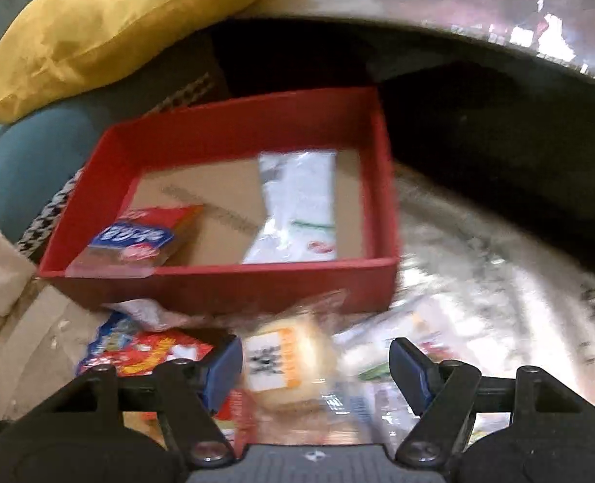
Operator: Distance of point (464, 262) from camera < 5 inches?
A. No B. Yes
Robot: A
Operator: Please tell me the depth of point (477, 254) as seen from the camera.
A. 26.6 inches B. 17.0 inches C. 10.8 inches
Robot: C
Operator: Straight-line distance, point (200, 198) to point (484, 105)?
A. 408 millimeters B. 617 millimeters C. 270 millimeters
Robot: C
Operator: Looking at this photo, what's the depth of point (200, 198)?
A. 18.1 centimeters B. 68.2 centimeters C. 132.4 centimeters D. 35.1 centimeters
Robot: D
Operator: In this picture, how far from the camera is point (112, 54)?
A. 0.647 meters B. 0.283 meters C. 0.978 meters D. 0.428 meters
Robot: B
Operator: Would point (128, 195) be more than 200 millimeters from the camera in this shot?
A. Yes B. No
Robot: A
